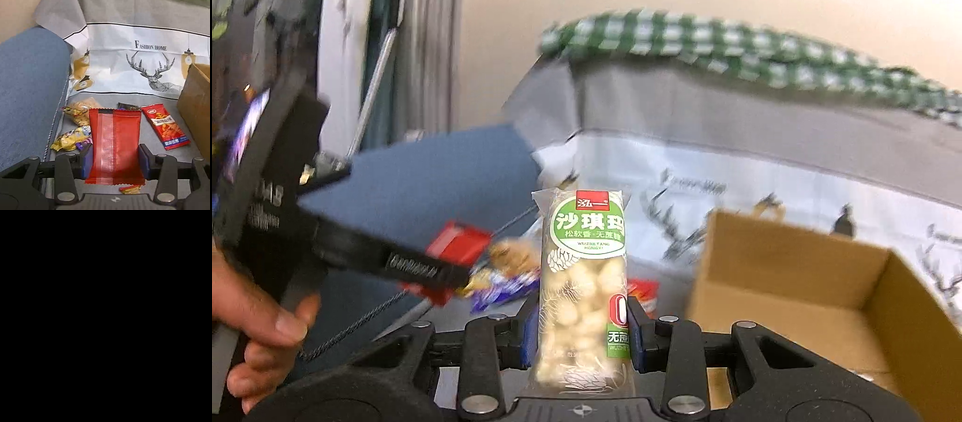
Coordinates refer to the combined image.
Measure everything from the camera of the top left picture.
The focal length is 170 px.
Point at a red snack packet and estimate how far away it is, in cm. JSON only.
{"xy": [114, 146], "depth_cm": 14.6}
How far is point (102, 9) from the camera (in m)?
0.50
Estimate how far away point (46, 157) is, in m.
0.25
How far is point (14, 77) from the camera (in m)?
0.20
